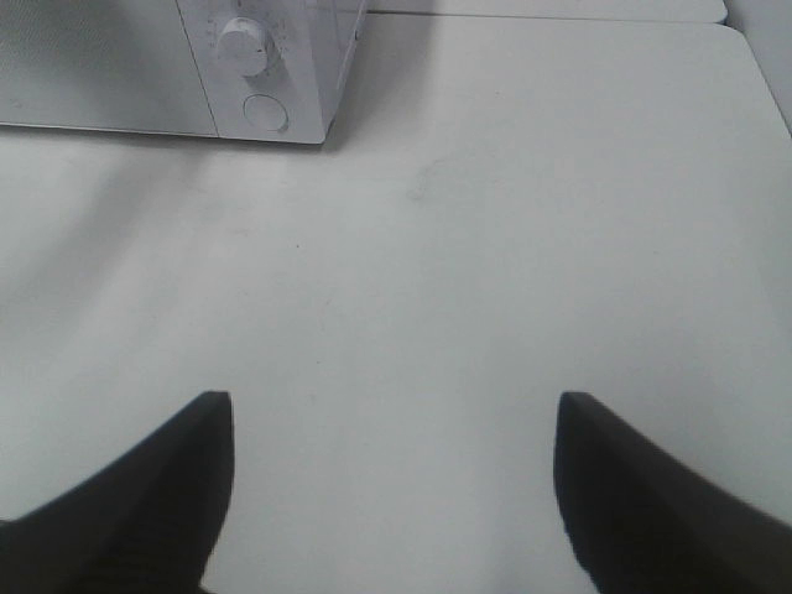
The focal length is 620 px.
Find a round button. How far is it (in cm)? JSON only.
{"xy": [265, 111], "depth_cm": 50.0}
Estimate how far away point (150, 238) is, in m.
0.48
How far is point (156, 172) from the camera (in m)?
0.53
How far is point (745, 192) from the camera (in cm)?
50.1
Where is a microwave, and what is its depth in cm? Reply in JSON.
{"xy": [220, 68], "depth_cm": 47.3}
